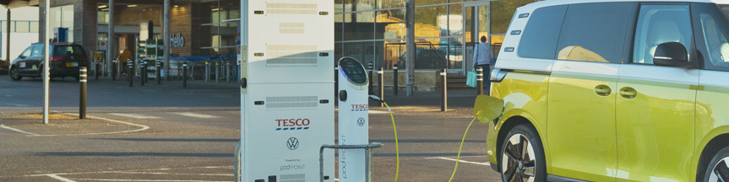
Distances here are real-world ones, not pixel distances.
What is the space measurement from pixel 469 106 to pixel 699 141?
16.0 m

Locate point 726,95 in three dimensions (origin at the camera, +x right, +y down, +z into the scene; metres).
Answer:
(2.15, 0.03, 6.33)

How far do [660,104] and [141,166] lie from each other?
635cm

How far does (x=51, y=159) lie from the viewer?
1241 centimetres

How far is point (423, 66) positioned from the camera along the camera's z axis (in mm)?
33622

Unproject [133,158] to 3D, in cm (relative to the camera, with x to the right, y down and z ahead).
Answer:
(-250, 74, 1248)

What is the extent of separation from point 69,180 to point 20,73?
114ft

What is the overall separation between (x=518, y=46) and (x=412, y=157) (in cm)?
385

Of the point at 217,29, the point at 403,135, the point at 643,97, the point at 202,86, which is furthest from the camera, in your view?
the point at 217,29

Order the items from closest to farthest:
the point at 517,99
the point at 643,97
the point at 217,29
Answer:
the point at 643,97
the point at 517,99
the point at 217,29

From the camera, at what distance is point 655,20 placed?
23.6 feet

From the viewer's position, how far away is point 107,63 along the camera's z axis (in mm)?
50878

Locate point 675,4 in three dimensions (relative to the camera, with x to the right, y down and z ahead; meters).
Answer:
(2.06, -0.57, 7.09)

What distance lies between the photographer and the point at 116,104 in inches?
978

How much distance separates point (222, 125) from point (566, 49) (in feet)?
35.0

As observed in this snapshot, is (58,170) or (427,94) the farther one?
(427,94)

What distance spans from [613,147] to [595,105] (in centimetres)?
33

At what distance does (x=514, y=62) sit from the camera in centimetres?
843

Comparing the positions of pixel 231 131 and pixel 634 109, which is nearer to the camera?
pixel 634 109

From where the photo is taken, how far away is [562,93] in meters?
7.73

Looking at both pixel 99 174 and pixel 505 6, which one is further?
pixel 505 6

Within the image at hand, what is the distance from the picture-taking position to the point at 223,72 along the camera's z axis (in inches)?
1808

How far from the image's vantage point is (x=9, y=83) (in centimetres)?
3962
